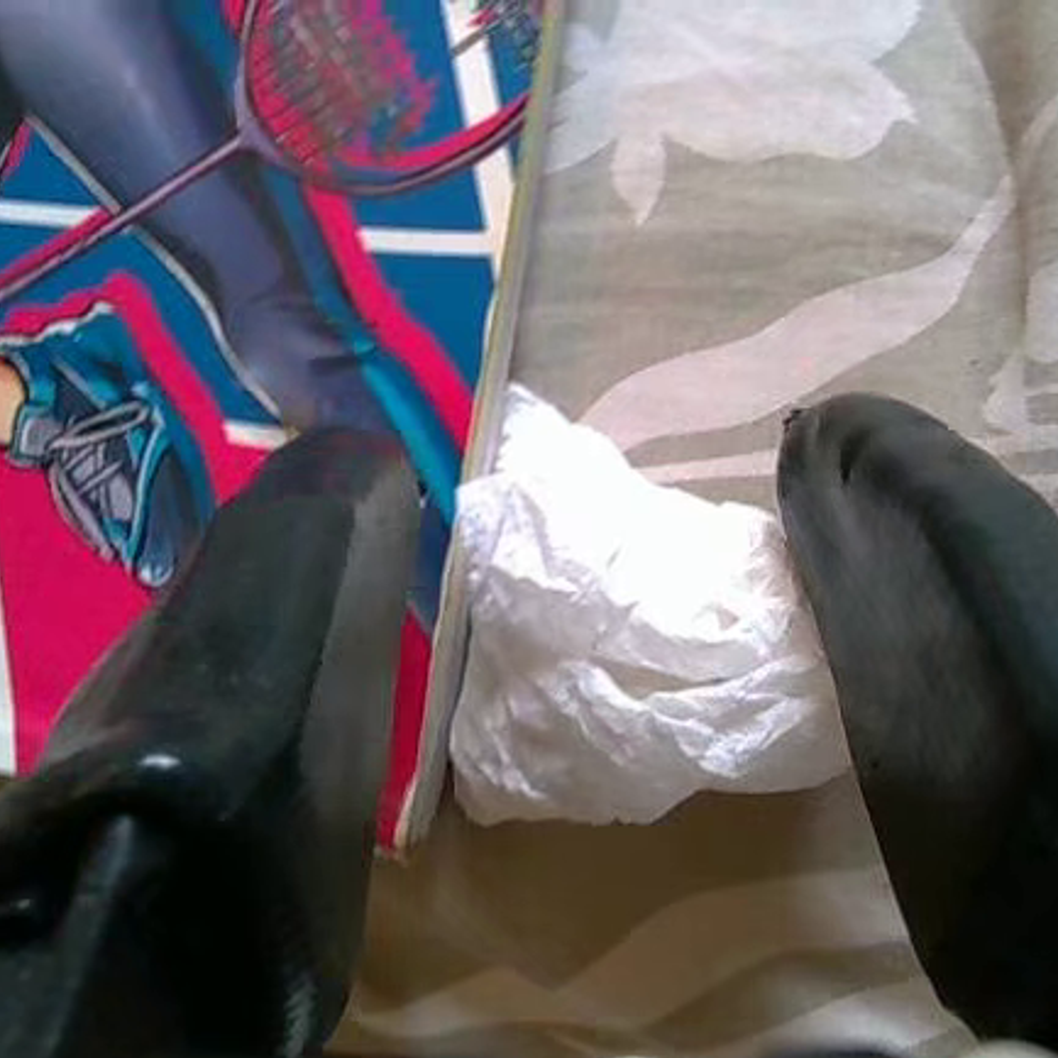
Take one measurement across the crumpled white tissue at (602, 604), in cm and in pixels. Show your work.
Real size ~ 3.6 cm
Edge pixels: (470, 604), (802, 604)
Size in pixels = 802 - 470 = 332 px
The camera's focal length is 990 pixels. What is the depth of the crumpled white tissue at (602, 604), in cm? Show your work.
Distance = focal length * real size / size in pixels = 990 * 3.6 / 332 = 10.7 cm
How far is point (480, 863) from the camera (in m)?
0.13
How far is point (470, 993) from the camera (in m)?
0.15
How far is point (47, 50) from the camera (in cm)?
12.7
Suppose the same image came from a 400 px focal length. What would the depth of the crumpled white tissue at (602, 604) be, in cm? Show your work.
Distance = focal length * real size / size in pixels = 400 * 3.6 / 332 = 4.3 cm
